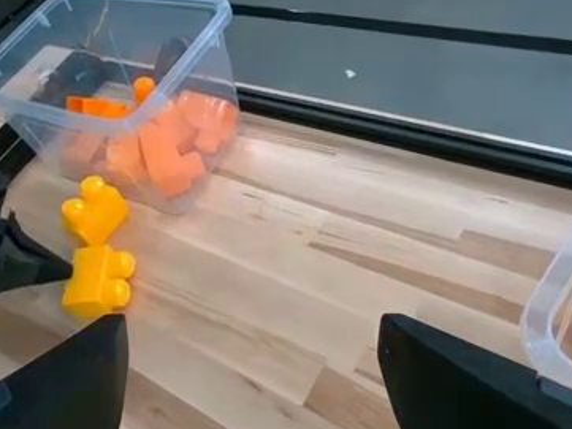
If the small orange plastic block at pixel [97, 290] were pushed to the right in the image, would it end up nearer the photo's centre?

Yes

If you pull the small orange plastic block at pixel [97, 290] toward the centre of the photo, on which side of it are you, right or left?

Right

